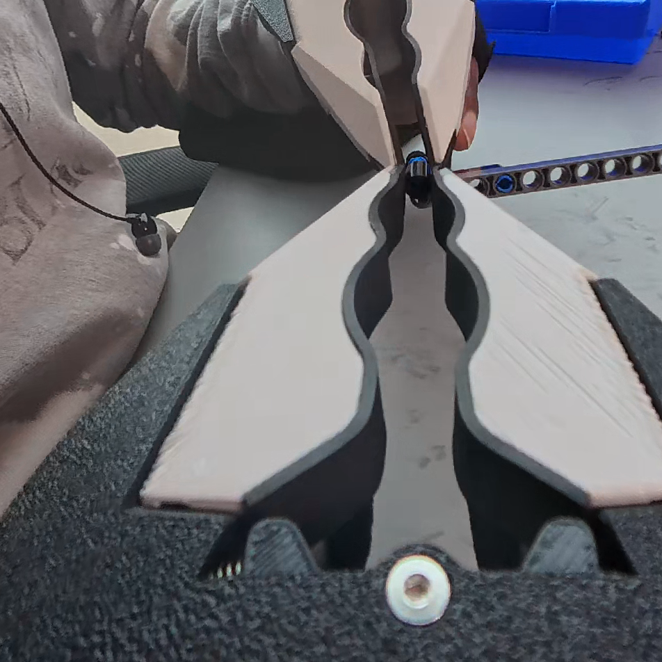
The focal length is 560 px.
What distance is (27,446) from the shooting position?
24.4 centimetres

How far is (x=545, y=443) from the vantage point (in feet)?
0.228

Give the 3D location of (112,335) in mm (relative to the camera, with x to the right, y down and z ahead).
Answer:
(-90, -3, 266)

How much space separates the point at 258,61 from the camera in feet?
1.088

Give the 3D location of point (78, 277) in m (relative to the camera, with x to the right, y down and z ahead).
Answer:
(-0.107, -0.028, 0.267)

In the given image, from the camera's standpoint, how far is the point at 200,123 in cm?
40.6

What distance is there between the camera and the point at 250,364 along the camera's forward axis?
0.085m

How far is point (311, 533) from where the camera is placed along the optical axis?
78mm

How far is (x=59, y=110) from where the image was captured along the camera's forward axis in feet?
0.953

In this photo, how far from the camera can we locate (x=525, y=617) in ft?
0.175

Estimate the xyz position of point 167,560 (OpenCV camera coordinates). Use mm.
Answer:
(-16, 22, 67)

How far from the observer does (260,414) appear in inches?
3.09
